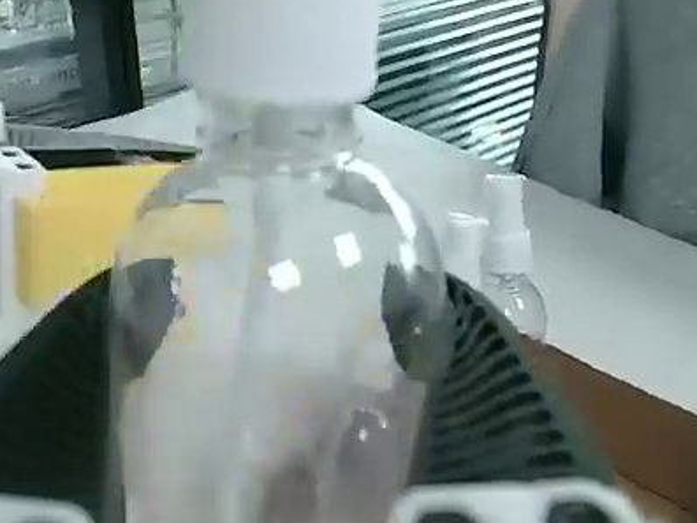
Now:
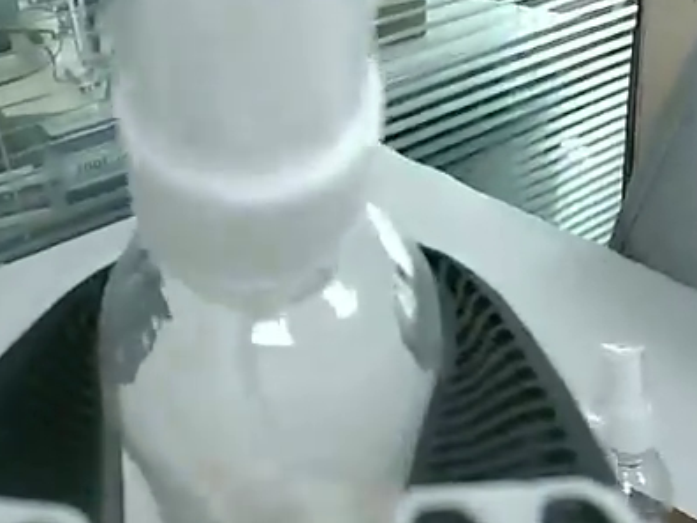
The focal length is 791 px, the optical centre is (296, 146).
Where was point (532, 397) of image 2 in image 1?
on the gripper
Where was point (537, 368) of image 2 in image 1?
on the gripper
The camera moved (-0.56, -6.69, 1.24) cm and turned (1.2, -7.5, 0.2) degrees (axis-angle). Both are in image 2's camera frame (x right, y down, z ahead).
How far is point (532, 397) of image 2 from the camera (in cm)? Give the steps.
Match in image 1: it moves with the camera, so can't triangulate
Estimated depth ~ 9.1 cm
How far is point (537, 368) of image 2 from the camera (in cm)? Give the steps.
Match in image 1: it moves with the camera, so can't triangulate
Estimated depth ~ 9.5 cm
